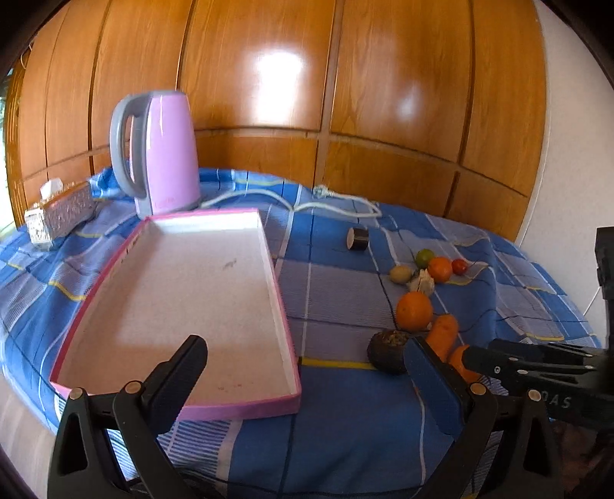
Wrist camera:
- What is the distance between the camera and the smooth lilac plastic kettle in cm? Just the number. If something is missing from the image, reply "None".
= 32.3
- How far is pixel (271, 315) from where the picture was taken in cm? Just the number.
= 21.0
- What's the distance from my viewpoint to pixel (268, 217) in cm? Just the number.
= 39.6
